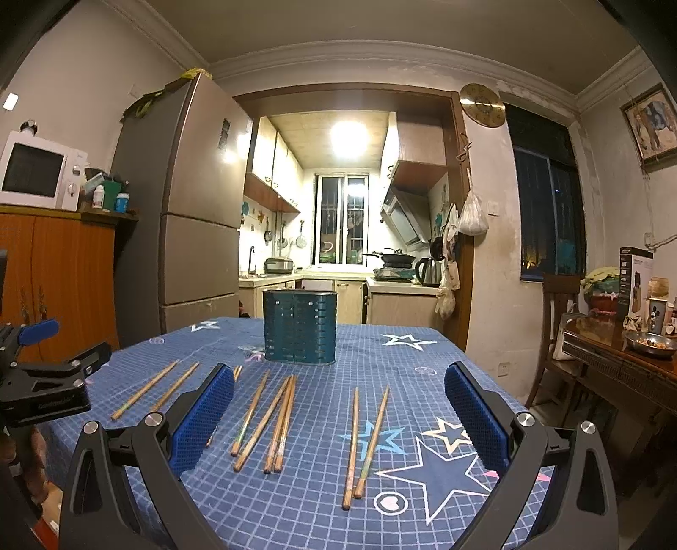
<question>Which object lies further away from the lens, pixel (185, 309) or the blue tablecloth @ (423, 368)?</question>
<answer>Pixel (185, 309).</answer>
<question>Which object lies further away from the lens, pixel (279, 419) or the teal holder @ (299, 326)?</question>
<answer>The teal holder @ (299, 326).</answer>
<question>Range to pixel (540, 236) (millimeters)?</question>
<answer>Approximately 1352 millimeters.</answer>
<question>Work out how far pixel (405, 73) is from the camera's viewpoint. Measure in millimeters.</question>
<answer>Depth: 1276 millimeters.</answer>
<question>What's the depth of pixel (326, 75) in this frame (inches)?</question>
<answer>I'd estimate 52.3 inches.</answer>
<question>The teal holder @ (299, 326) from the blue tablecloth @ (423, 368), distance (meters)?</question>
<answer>Close to 0.251 meters.</answer>
